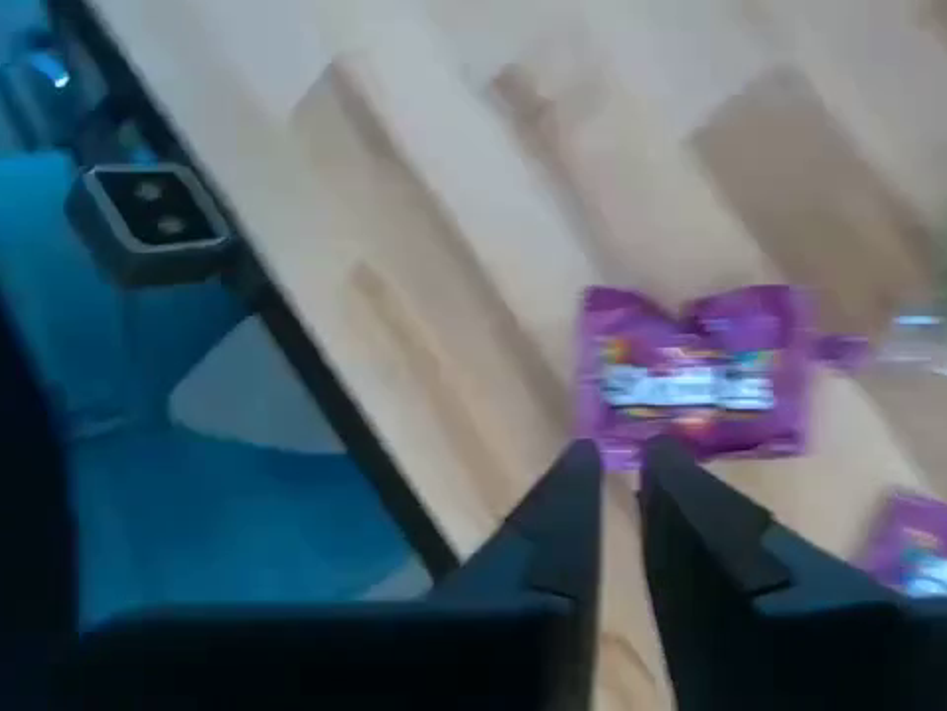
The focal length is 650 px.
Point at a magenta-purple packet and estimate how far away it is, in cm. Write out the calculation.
Pixel: (699, 376)
Opposite edges: (721, 295), (721, 455)
Size in pixels = 455 - 295 = 160 px
True size ~ 5.2 cm
Distance = focal length * true size / size in pixels = 650 * 5.2 / 160 = 21.1 cm
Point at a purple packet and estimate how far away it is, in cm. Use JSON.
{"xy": [936, 553], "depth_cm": 20.3}
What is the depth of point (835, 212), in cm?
19.9
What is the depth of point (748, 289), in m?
0.209
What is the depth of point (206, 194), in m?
0.289
